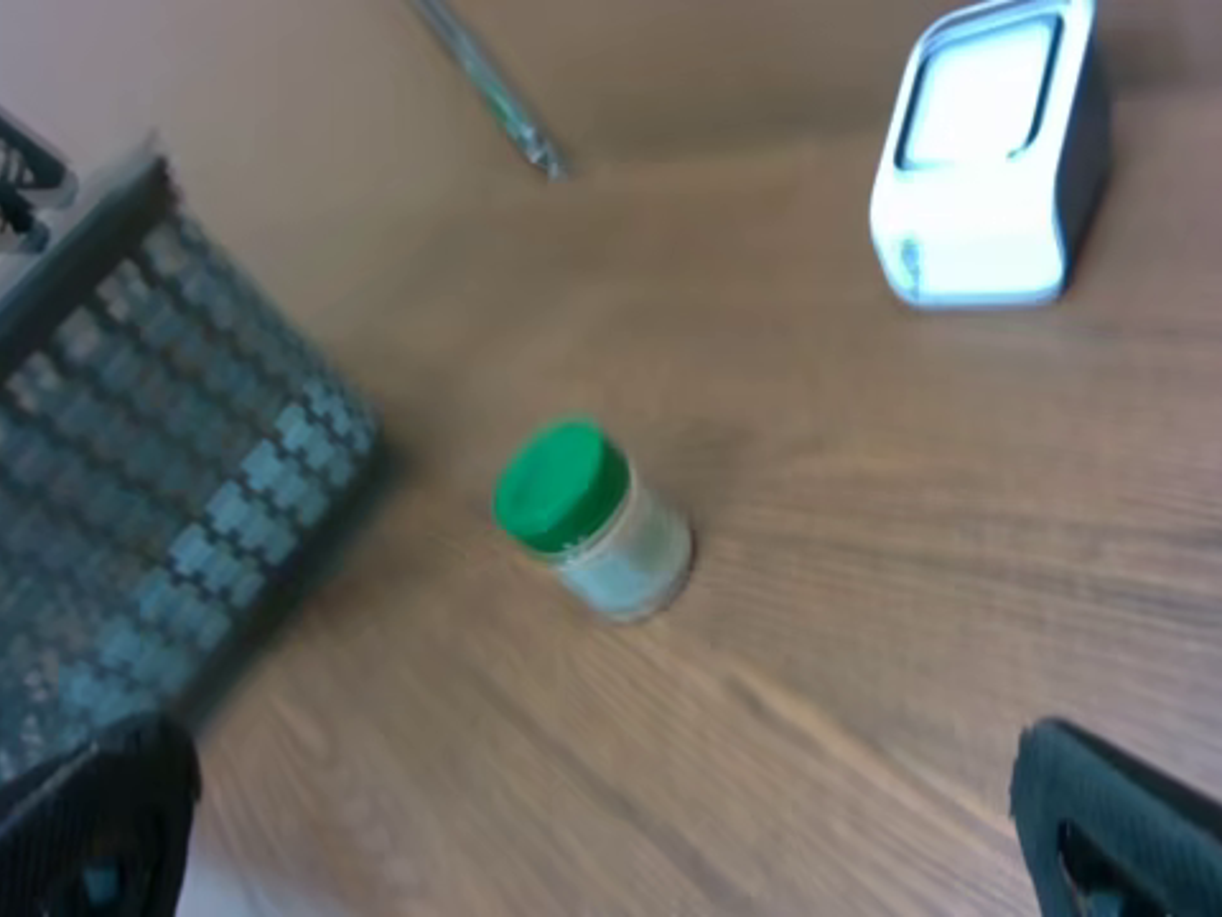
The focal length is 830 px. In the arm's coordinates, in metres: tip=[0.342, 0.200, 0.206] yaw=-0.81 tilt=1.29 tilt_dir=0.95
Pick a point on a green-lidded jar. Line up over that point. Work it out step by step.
Green-lidded jar: at (586, 518)
Where the gripper would land: below the picture
Error right in the picture ≈ -0.113 m
Error up in the picture ≈ 0.202 m
Picture right, in the arm's axes = (cos(yaw), sin(yaw)) = (cos(-0.81), sin(-0.81)) = (0.689, -0.724)
Picture up, in the arm's axes = (-sin(yaw), cos(yaw)) = (0.724, 0.689)
Move = error right * picture right + error up * picture up = -0.113 * (0.689, -0.724) + 0.202 * (0.724, 0.689) = (0.068, 0.221) m
Goal = tip + move = (0.342, 0.200) + (0.068, 0.221) = (0.410, 0.421) m
Length of the move = sqrt(0.068^2 + 0.221^2) = 0.231 m
Lined up to begin with (within 0.02 m)? 0.231 >= 0.02, so no
